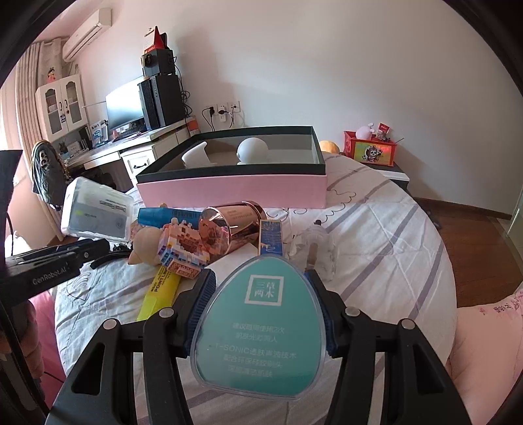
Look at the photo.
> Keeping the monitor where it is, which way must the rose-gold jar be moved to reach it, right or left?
Left.
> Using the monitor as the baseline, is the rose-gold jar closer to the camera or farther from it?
Closer.
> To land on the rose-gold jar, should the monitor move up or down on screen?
Down.
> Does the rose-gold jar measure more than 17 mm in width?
Yes.
